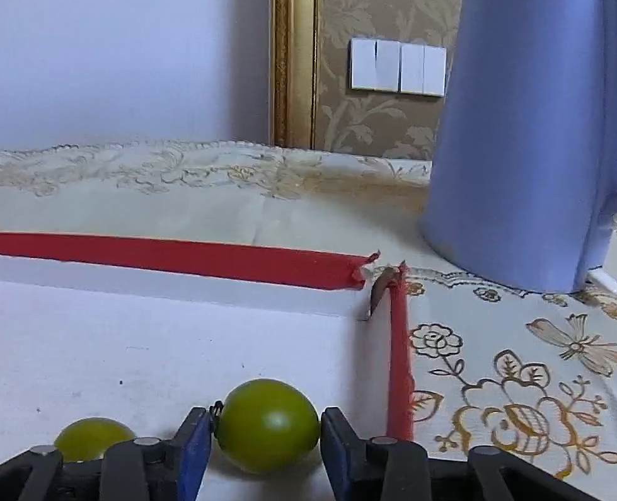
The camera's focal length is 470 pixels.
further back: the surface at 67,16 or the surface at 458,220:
the surface at 67,16
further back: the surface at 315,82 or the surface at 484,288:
the surface at 315,82
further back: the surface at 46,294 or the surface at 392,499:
the surface at 46,294
